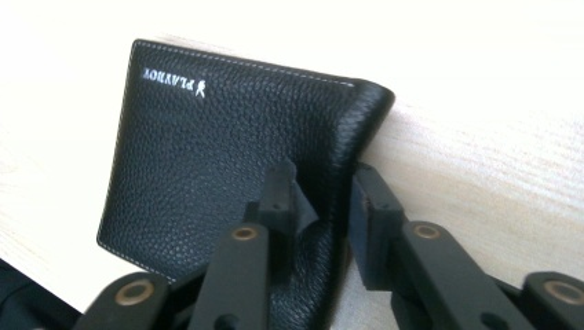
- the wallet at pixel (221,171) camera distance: 11 cm
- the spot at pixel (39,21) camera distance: 17 cm
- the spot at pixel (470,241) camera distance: 11 cm
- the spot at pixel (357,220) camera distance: 8 cm
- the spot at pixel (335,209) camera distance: 9 cm
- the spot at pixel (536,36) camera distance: 10 cm
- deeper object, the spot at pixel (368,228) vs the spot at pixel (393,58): The spot at pixel (393,58)
